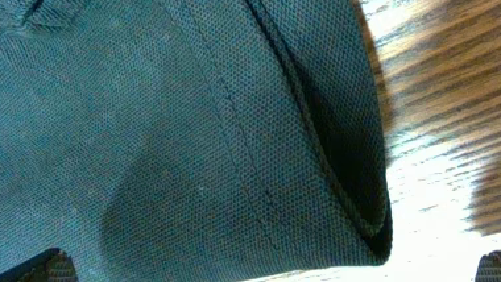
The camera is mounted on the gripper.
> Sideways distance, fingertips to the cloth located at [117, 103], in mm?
43 millimetres to the left or so.
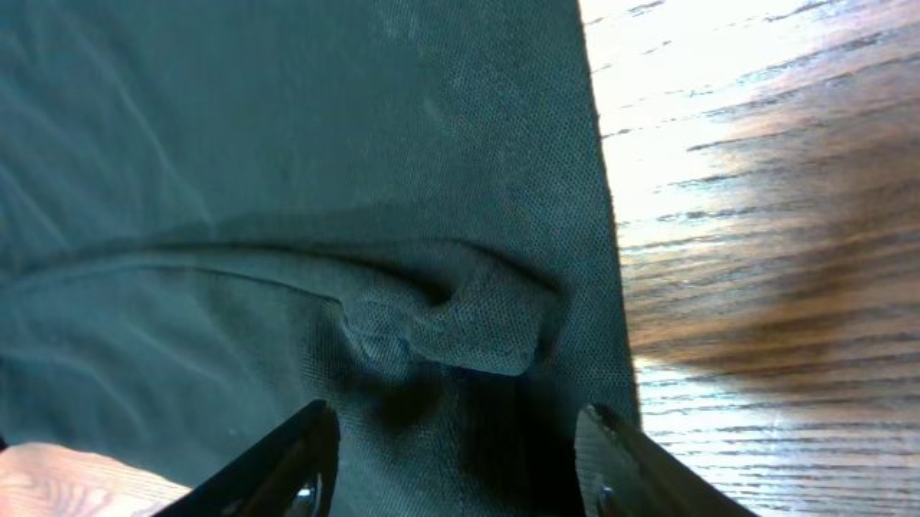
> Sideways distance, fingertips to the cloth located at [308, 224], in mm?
50 millimetres to the left or so.
